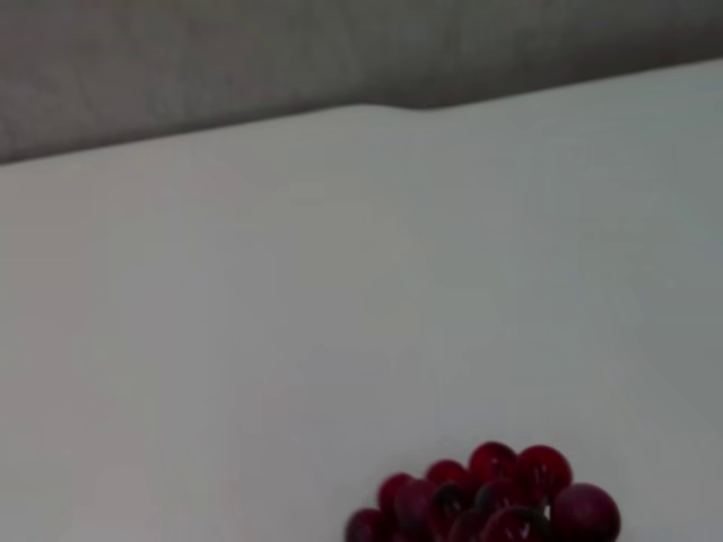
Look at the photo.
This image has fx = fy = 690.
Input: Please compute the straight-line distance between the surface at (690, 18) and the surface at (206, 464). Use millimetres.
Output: 425
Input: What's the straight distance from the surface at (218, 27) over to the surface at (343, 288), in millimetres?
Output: 186
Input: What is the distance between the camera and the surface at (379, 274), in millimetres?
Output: 372
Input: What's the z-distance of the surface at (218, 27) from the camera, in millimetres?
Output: 424
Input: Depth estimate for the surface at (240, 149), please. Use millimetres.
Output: 459
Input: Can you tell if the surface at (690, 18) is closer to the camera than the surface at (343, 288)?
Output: No
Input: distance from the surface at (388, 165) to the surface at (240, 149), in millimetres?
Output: 101
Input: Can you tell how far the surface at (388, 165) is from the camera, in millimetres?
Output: 436
